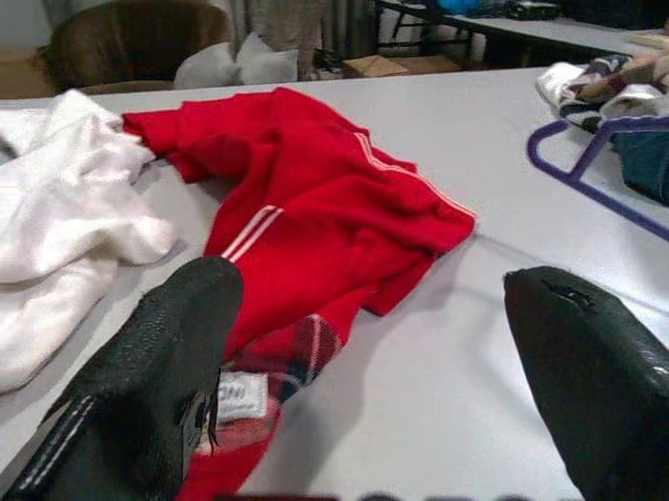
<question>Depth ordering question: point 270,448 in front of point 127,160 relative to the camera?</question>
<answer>yes</answer>
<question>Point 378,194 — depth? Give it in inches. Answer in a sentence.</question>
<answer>It's about 10.9 inches away.</answer>
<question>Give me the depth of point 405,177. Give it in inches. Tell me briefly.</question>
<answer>Roughly 12.3 inches from the viewpoint.</answer>
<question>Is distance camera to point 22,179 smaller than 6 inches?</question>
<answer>no</answer>
